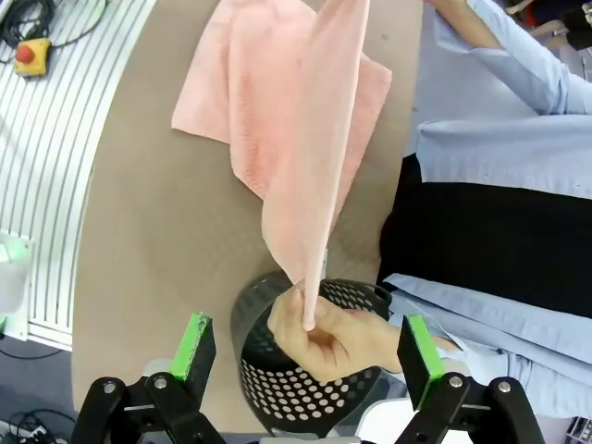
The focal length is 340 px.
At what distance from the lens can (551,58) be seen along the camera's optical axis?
378 mm

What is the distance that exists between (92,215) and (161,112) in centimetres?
21.5

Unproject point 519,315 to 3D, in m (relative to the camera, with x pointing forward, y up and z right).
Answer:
(0.420, -0.133, 0.336)

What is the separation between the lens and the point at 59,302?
0.60m

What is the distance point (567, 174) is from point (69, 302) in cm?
97.6

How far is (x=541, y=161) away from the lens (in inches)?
17.34

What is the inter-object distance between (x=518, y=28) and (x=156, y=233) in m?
0.68

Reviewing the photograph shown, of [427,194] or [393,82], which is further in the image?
[393,82]

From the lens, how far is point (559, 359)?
35.1 cm

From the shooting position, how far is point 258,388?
1.530ft

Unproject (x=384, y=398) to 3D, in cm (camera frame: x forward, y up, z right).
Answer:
(79.7, -45.3, 23.0)

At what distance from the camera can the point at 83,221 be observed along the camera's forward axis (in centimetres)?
49.2

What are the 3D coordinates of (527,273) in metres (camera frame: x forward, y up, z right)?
(0.427, -0.069, 0.351)

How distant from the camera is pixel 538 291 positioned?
0.41 m

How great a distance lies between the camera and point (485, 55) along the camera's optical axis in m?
0.41

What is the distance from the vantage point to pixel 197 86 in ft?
1.78

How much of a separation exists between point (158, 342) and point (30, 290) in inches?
13.87

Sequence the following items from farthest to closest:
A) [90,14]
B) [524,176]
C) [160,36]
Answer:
[90,14], [160,36], [524,176]

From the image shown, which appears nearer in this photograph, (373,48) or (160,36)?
(160,36)

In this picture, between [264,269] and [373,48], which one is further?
[373,48]

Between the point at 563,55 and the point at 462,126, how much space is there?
3.61 metres

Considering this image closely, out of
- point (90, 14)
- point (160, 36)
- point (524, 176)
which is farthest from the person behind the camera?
point (90, 14)

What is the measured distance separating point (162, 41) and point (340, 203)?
46.5cm
